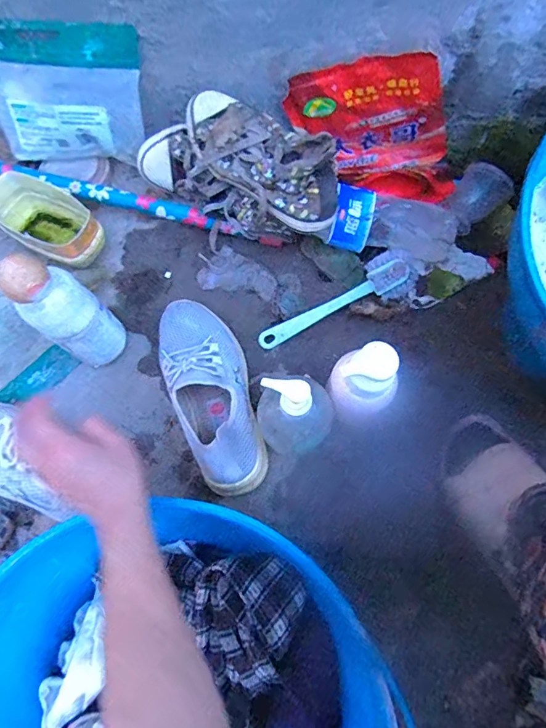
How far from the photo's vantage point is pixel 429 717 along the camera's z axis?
1.680 feet

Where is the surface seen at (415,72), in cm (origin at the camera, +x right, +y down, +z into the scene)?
(16.1, -33.0, 50.7)

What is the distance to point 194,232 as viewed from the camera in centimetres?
62.3

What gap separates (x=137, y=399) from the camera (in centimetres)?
55.7

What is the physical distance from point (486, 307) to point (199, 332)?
1.209ft

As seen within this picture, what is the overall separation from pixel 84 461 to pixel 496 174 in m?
0.57

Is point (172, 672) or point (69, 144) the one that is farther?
point (69, 144)

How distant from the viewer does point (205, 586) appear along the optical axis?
0.42 metres

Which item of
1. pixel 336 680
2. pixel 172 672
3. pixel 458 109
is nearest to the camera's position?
pixel 172 672

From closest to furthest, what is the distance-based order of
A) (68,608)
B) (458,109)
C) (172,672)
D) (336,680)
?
(172,672) → (336,680) → (68,608) → (458,109)

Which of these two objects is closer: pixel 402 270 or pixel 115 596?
pixel 115 596

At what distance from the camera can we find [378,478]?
53.9 centimetres

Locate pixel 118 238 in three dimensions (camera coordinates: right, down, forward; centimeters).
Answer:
(-21.7, -17.6, 62.9)

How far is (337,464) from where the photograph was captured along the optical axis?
53.7 cm

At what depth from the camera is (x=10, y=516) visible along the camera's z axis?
1.906ft

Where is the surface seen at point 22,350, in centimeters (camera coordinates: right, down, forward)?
(-32.7, -1.7, 58.6)

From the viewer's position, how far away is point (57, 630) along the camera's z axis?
1.594 ft

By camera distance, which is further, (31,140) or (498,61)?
(31,140)

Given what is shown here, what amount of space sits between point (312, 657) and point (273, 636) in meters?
0.07

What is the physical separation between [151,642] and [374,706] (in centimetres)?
24.0

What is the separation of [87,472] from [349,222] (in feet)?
1.32

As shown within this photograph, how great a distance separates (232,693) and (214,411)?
0.27 meters

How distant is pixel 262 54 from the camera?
52.5 centimetres
